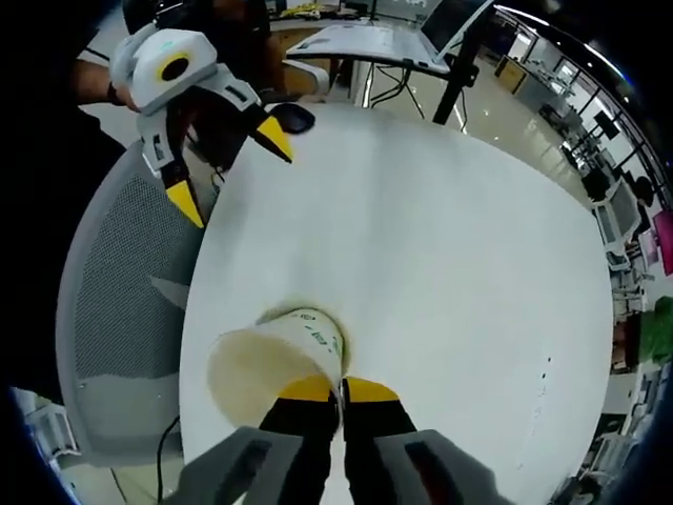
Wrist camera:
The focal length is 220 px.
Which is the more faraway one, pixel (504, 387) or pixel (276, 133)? Pixel (504, 387).
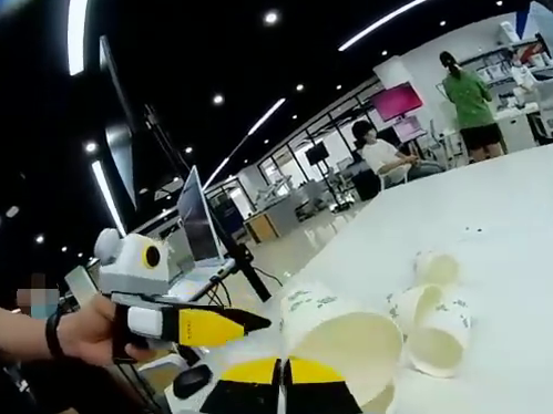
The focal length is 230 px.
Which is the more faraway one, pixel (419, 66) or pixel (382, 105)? Pixel (419, 66).
